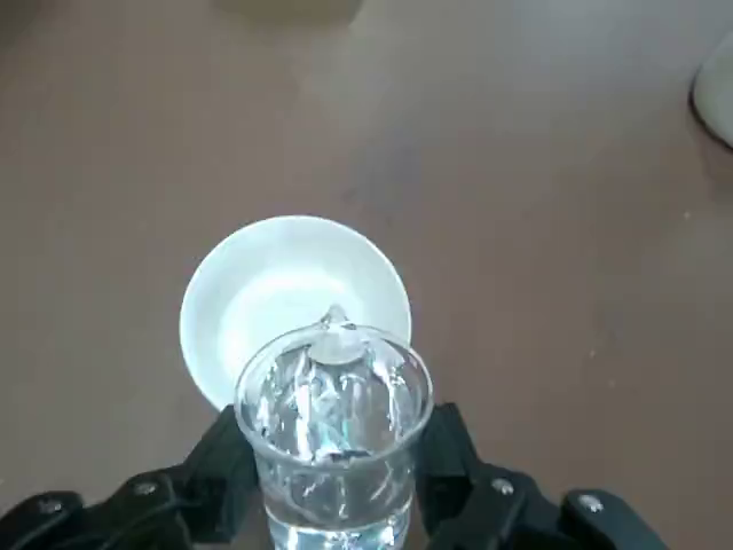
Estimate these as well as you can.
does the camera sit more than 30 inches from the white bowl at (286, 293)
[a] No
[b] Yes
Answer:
a
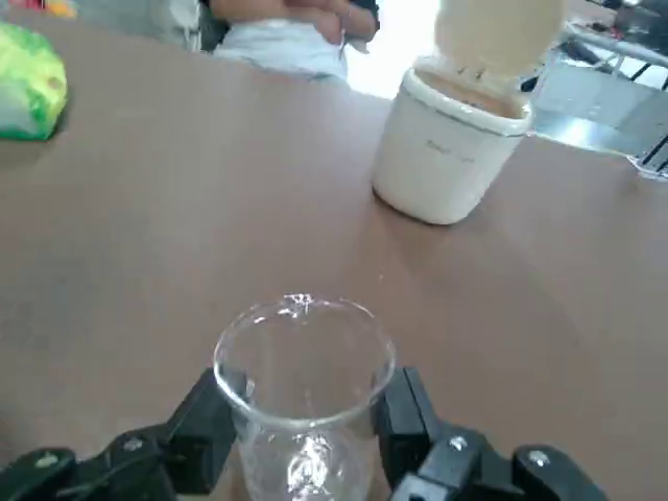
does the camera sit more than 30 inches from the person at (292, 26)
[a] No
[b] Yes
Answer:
b
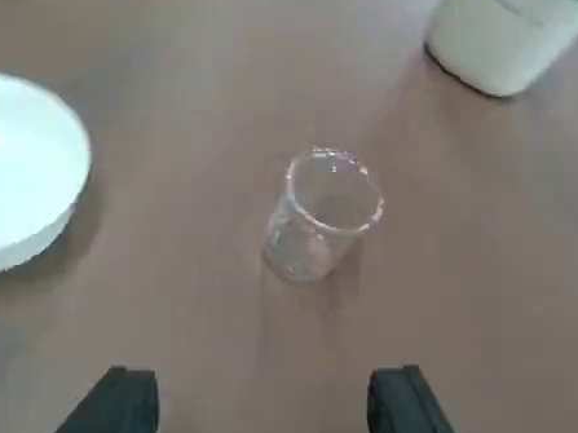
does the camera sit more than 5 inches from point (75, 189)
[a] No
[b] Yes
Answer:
b
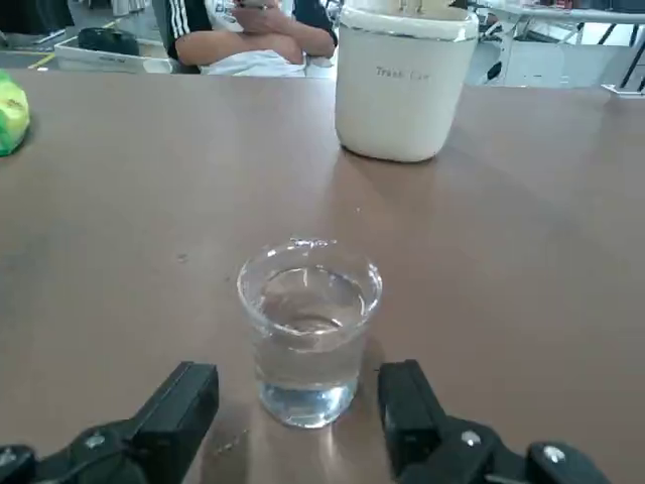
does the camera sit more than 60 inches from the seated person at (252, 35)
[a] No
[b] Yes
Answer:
a
